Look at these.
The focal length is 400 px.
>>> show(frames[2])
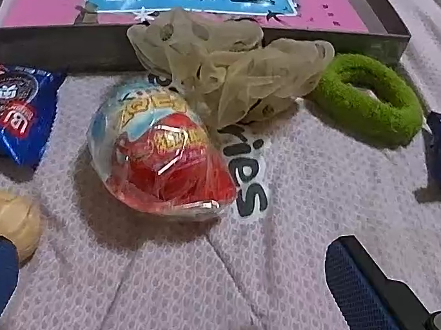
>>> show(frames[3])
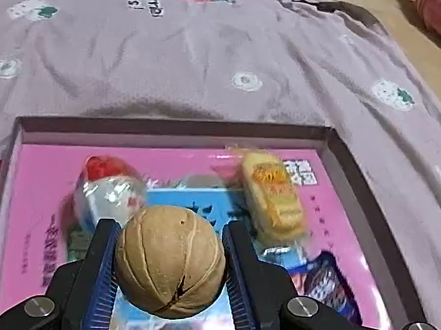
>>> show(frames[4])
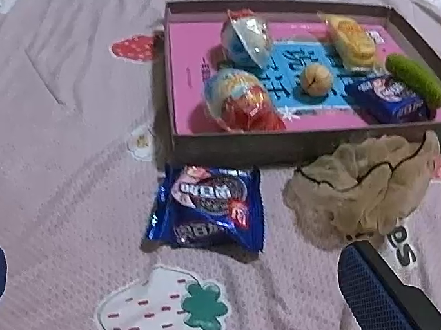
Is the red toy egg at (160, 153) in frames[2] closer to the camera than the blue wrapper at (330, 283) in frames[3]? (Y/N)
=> Y
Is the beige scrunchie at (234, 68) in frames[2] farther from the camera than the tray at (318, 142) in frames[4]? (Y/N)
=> N
